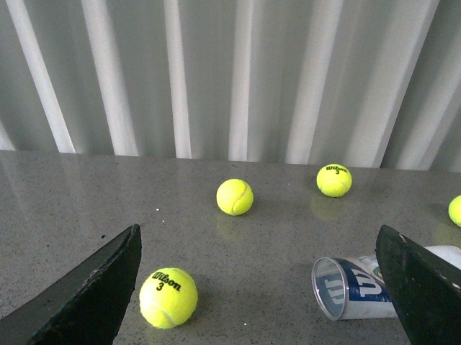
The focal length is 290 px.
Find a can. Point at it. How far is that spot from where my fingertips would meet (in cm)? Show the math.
Where the fingertips would meet: at (255, 237), depth ≈ 10.2 cm
Can: at (354, 288), depth ≈ 31.7 cm
Ahead = object depth - fingertip depth = 31.7 - 10.2 = 21.5 cm
Right of the fingertips ≈ 12.9 cm
Down from the fingertips ≈ 10.3 cm
Total distance = √(ahead² + right² + down²) = √(21.5² + 12.9² + 10.3²) = 27.1 cm
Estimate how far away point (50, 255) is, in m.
0.43
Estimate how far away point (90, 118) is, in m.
0.70
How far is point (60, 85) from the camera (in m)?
0.62
